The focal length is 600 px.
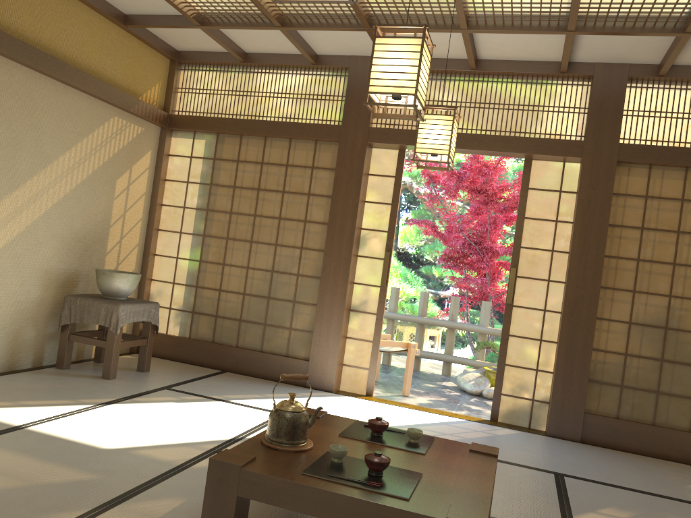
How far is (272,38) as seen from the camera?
205 inches

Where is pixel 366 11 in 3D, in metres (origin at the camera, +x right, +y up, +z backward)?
(0.15, 1.78, -4.29)

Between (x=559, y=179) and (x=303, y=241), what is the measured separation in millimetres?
2284

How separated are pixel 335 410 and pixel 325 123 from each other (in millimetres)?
2567

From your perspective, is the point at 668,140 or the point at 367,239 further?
the point at 367,239

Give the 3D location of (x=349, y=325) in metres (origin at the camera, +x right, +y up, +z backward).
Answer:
(0.03, -0.60, -5.45)

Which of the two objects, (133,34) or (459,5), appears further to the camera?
(133,34)

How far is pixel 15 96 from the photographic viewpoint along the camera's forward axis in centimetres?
424

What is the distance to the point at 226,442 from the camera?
349 cm

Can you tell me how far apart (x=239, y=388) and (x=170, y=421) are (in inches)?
45.9

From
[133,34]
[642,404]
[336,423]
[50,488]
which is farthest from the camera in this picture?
[133,34]

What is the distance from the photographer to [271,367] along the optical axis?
547 cm

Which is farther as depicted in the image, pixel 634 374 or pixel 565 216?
pixel 565 216

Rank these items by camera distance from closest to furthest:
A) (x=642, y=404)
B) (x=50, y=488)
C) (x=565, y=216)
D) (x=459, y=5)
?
1. (x=50, y=488)
2. (x=459, y=5)
3. (x=642, y=404)
4. (x=565, y=216)

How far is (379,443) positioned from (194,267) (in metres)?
3.60

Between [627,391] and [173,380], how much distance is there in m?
3.61

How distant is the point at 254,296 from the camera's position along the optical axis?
18.4ft

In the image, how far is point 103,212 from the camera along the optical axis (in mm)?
5256

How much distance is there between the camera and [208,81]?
5.86 metres

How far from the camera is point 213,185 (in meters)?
5.79

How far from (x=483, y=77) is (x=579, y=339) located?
7.58 feet

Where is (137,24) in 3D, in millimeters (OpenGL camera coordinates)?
(-1757, 1986, -5067)

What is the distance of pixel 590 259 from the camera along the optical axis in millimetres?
4702
